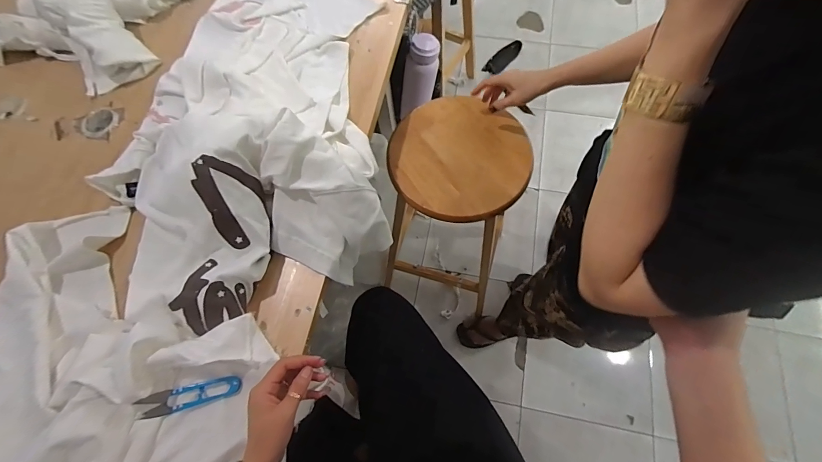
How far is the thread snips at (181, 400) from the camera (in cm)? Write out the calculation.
Opposite edges: (134, 404), (241, 378)
Real size: about 14.2 cm
Size in the image = sqrt((241 - 134)^2 + (404 - 378)^2) = 110 px
Focal length: about 360 px
Distance = focal length * real size / size in the image = 360 * 14.2 / 110 = 46.5 cm
